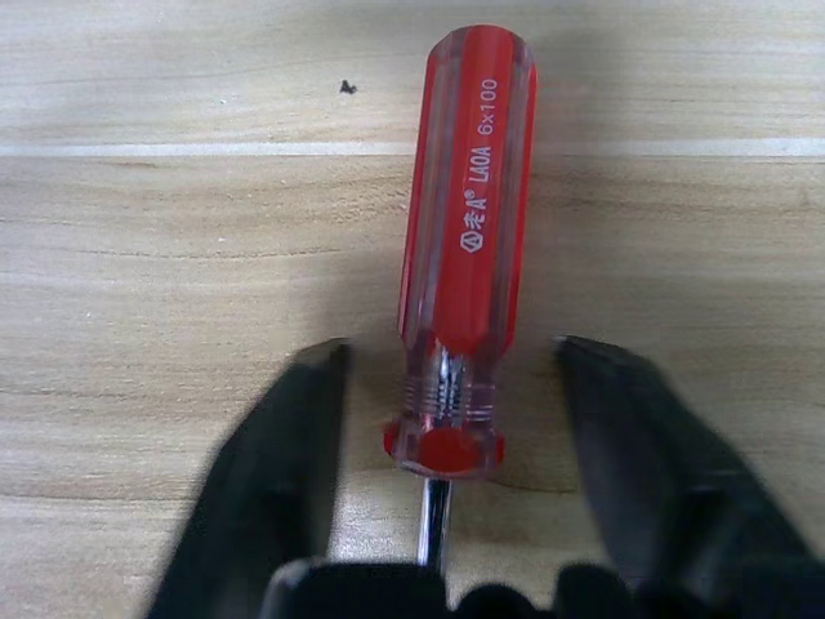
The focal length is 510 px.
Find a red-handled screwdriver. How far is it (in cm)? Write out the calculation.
Location: (463, 272)
Endpoints: (402, 292), (516, 302)
Span in the image = √((516 - 402)² + (302 - 292)²) = 114 px
Real span ≈ 2.2 cm
Distance = focal length × real span / span in the image = 510 × 2.2 / 114 = 9.8 cm
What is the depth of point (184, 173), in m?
0.123
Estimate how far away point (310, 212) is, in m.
0.119
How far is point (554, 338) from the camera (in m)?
0.109
